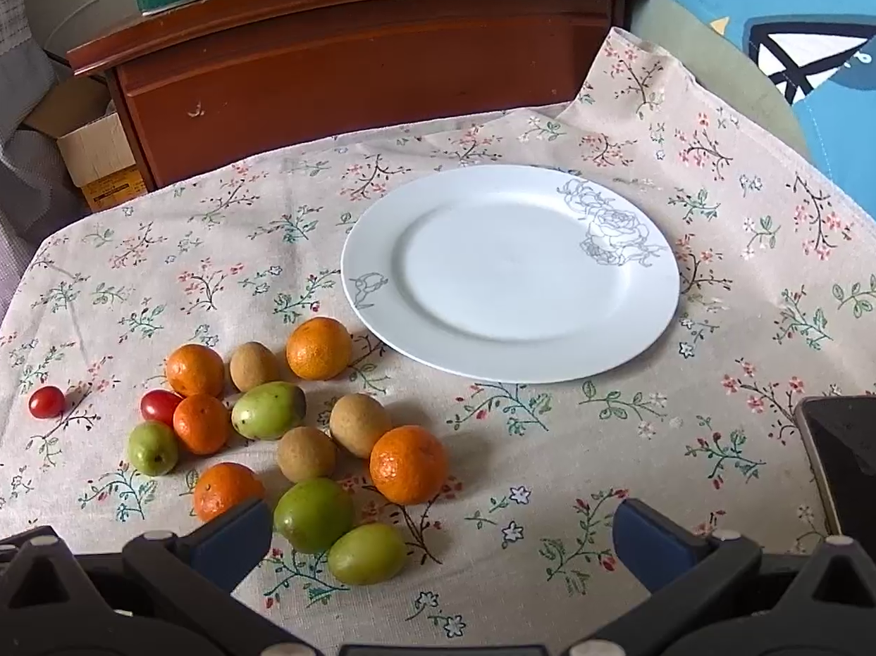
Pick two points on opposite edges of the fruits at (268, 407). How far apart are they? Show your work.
Real span ~ 2.8 cm
Edges: (268, 382), (268, 440)
Span in pixels = 440 - 382 = 58 px
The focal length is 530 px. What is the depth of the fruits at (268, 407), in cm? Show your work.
Depth = focal length * real span / span in pixels = 530 * 2.8 / 58 = 25.6 cm
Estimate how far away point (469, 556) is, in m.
0.21
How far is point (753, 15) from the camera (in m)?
0.24
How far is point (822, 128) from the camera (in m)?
0.22
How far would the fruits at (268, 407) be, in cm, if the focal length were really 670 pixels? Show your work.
Depth = focal length * real span / span in pixels = 670 * 2.8 / 58 = 32.3 cm
